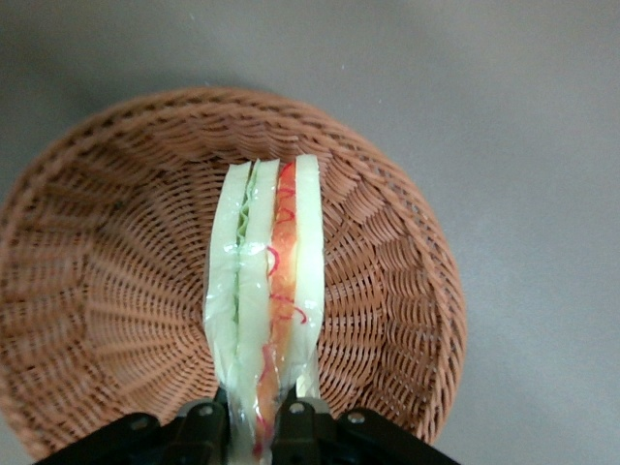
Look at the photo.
depth check: the sandwich @ (263, 301) beyond the spot at (167, 249)? -> no
From where this photo was taken, how far away is the basket @ (117, 292)? -> 26.1 cm or so.
How far from the camera would you say the spot at (583, 260) is? -> Depth: 26.6 cm.
Estimate, in the real 3D scene, the distance from the sandwich @ (263, 301) to the basket @ (117, 292). -> Looks like 16.9 cm.
what depth is the spot at (159, 330) at -> 26.4 cm.
depth of the spot at (55, 96) -> About 25.4 cm.
how far away is the spot at (540, 265) from the camera in this shot -> Its depth is about 26.8 cm.
How far does the camera sit from the spot at (596, 418)? -> 28.7 cm.
